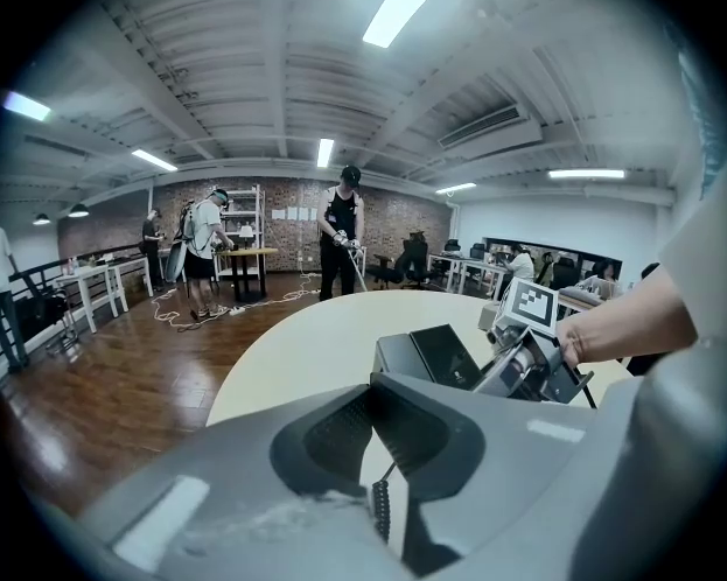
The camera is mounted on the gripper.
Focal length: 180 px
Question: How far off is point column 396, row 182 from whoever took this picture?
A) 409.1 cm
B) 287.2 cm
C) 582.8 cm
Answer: A) 409.1 cm

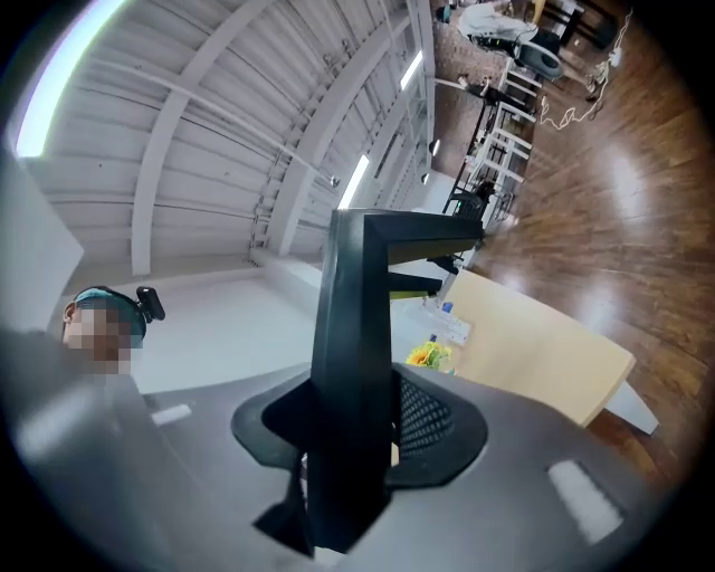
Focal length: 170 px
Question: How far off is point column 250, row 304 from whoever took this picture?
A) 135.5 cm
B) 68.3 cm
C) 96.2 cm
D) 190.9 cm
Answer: A) 135.5 cm

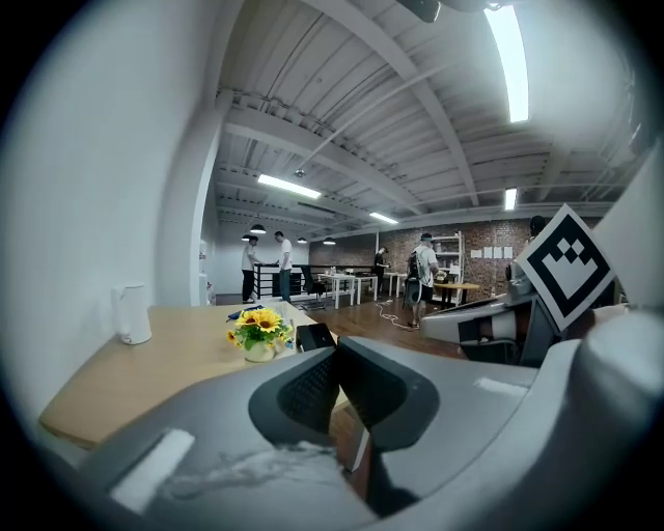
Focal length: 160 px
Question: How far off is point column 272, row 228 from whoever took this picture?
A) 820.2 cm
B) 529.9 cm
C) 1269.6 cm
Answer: B) 529.9 cm

